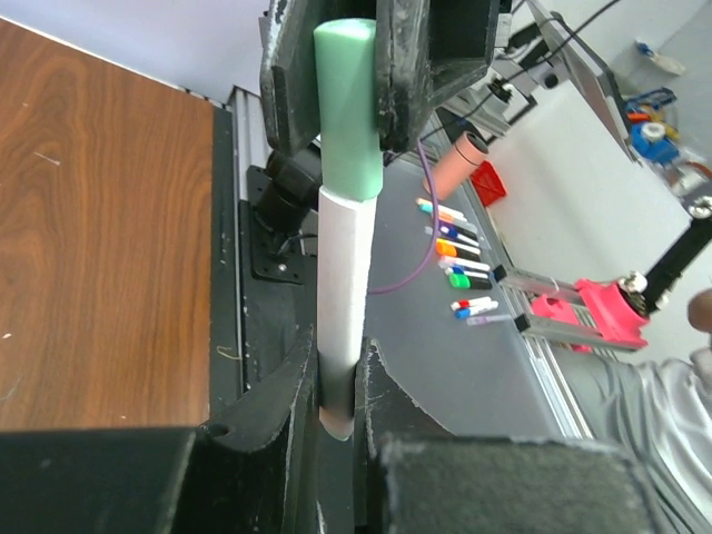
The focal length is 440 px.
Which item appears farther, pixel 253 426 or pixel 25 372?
pixel 25 372

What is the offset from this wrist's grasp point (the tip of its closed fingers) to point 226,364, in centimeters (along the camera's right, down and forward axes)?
(-13.0, 7.1, 29.0)

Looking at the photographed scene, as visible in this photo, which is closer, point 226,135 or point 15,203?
point 15,203

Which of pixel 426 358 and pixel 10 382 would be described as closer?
pixel 10 382

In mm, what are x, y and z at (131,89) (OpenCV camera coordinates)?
(-322, -252, 598)

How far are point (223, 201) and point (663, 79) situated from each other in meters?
2.882

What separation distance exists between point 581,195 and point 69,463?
2.824 meters

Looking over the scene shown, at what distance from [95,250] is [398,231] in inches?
18.40

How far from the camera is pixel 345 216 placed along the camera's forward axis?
91mm

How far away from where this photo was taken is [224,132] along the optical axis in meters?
0.663

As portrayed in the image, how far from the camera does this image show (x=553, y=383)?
74.2 centimetres

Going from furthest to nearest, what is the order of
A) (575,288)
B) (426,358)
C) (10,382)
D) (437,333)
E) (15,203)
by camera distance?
(575,288)
(437,333)
(426,358)
(15,203)
(10,382)

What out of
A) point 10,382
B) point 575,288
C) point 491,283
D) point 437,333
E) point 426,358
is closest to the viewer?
point 10,382

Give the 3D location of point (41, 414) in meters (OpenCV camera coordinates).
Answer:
(-0.244, 0.109, 0.325)

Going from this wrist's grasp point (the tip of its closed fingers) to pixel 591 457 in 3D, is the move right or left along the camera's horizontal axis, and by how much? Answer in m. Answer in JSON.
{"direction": "right", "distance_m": 0.026}

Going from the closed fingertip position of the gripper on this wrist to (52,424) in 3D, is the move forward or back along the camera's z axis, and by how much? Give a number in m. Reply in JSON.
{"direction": "forward", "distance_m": 0.177}

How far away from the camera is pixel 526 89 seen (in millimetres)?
822

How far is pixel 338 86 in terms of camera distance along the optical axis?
74 mm

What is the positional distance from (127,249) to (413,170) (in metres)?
0.630

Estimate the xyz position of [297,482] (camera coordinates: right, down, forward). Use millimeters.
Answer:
(-13, 43, 88)

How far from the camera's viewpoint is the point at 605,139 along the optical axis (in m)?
2.443

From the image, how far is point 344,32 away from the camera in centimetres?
7.0

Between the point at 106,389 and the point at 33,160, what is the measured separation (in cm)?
26.5

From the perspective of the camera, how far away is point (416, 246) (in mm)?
760

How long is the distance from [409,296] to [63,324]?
17.38 inches

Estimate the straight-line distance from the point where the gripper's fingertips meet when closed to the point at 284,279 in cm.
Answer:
39.7

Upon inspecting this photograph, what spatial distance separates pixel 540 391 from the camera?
28.04 inches
